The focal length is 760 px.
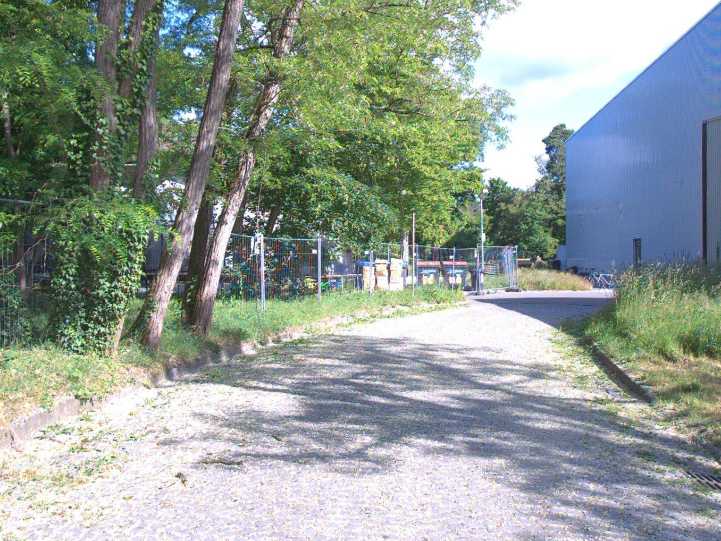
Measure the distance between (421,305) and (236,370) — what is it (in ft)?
49.2

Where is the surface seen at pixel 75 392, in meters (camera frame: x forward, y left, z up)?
(7.77, 2.93, -1.19)

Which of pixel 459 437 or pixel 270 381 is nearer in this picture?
pixel 459 437

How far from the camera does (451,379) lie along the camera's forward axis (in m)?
9.67

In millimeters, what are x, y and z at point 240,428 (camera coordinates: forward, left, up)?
(6867, 1081, -1363)

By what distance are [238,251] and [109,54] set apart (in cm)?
1485

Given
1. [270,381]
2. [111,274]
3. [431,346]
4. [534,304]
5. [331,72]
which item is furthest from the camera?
[534,304]

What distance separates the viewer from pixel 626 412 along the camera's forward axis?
7.95 meters

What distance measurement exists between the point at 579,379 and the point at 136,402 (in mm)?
5578

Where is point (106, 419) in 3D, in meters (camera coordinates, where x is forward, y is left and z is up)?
(7.57, 2.54, -1.42)

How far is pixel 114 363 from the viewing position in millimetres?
9111

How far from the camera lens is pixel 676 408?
26.5 ft

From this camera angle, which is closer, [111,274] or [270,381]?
[111,274]

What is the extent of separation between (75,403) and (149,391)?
1.76 metres

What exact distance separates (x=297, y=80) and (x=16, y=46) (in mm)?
4468

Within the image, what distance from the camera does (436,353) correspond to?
12.2 meters

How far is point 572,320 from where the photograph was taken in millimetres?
18738

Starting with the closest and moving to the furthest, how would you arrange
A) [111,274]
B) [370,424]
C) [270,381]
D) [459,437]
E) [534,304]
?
[459,437], [370,424], [111,274], [270,381], [534,304]

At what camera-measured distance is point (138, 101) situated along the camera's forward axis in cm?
849

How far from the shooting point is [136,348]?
9.94 m

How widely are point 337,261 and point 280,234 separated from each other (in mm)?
4306

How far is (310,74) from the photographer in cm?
1016

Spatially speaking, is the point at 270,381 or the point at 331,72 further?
the point at 331,72
